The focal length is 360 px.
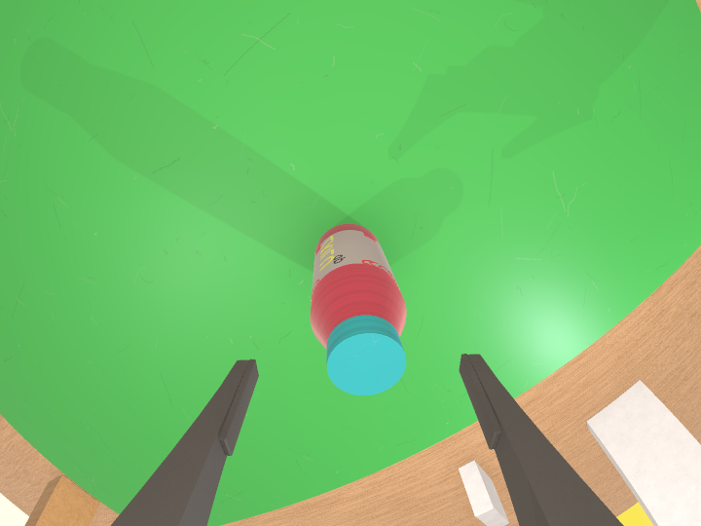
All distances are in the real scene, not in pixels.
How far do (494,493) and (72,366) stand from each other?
6.523ft

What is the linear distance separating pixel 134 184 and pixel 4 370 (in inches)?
12.39

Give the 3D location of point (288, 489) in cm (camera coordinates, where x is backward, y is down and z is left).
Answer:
(-33.6, 24.8, 6.8)

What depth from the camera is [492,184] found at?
22.9 centimetres

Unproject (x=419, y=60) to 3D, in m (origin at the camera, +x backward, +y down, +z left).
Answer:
(-0.197, -0.126, -0.043)

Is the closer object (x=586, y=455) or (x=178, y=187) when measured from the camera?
(x=178, y=187)

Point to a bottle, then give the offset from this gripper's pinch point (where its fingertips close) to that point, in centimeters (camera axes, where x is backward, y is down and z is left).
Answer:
[357, 311], offset (-3.6, -1.2, 0.0)

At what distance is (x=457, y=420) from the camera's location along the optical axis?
30.9 centimetres

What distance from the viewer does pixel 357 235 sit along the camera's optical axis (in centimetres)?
21.0

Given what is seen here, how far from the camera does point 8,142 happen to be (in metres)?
0.186

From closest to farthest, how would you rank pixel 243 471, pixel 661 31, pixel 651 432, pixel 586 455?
pixel 661 31 < pixel 243 471 < pixel 651 432 < pixel 586 455

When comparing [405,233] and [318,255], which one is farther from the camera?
[405,233]

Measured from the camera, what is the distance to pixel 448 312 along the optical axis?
0.263 metres

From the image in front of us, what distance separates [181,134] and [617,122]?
322mm

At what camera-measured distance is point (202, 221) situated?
226 millimetres

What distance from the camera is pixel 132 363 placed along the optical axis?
26.5 centimetres

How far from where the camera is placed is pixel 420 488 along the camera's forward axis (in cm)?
167.6

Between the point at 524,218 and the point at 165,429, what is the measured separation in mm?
370
